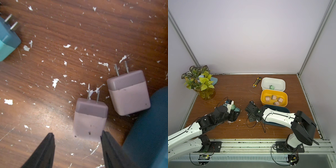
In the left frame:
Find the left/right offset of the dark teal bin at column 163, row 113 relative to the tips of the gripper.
9.0 centimeters to the right
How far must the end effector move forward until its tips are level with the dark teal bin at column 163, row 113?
1.2 centimeters
